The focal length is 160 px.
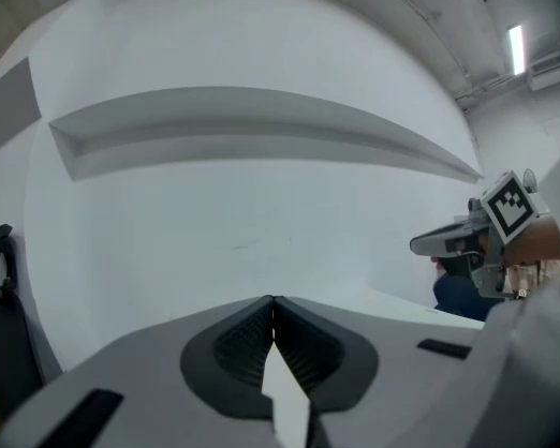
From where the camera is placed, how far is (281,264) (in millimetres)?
533

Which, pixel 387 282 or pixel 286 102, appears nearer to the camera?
pixel 286 102

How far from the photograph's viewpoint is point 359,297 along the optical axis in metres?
0.60

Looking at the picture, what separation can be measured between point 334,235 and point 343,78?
2.023ft

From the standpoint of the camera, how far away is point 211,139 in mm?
464

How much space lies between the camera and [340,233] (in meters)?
0.62

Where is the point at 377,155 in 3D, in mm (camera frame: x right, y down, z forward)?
(507, -348, 740)

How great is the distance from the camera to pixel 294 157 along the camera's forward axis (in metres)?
0.57

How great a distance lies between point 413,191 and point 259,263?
102.8cm

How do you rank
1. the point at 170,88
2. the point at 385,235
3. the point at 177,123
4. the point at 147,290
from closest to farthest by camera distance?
the point at 170,88, the point at 147,290, the point at 177,123, the point at 385,235

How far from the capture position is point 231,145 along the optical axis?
487 millimetres

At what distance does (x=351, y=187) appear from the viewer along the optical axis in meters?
0.66

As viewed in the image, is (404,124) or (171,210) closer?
(171,210)

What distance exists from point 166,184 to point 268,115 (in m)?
0.41

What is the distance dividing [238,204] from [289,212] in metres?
0.17

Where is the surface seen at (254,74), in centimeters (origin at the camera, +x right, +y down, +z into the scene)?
(-6.4, -42.5, 35.3)

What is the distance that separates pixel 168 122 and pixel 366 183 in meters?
0.82

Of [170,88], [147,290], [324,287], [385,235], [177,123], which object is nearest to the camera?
[170,88]

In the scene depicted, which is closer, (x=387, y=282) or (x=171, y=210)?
(x=171, y=210)

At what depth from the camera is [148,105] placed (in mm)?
301

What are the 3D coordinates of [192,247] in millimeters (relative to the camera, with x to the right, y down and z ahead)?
(-257, 70, 436)

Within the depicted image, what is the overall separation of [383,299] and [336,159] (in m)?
0.59

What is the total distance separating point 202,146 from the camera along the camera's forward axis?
45.3cm
